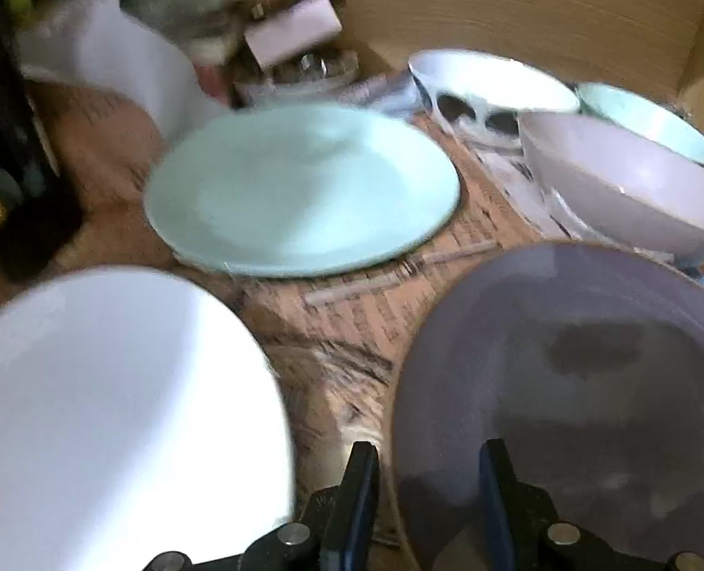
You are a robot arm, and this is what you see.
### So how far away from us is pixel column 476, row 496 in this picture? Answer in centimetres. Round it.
11 centimetres

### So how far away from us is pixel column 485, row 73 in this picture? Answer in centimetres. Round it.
36 centimetres

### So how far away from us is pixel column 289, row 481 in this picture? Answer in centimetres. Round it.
11 centimetres

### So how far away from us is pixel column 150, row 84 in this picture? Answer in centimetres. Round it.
24 centimetres

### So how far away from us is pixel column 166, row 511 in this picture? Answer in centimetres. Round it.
12 centimetres

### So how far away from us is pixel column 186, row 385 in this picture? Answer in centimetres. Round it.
15 centimetres

